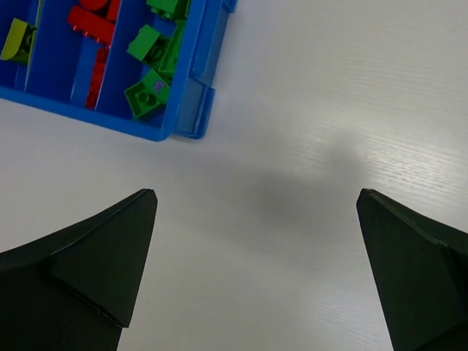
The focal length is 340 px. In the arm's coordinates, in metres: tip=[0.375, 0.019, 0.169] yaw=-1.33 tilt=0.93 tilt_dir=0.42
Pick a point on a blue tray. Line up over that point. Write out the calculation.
Blue tray: pixel (55, 85)
Going straight down, the gripper lands at: (302, 179)
Offset right in the image ≈ -0.257 m
Offset up in the image ≈ 0.101 m
Image right, in the arm's axes = (cos(yaw), sin(yaw)) = (cos(-1.33), sin(-1.33)) = (0.238, -0.971)
Image up, in the arm's axes = (-sin(yaw), cos(yaw)) = (0.971, 0.238)
Move = offset right × image right + offset up × image up = -0.257 × (0.238, -0.971) + 0.101 × (0.971, 0.238) = (0.037, 0.274) m
New position = tip + move = (0.375, 0.019) + (0.037, 0.274) = (0.412, 0.293) m
Length of the move = √(0.037² + 0.274²) = 0.276 m
Lined up already (within 0.02 m)? 0.276 ≥ 0.02, so no
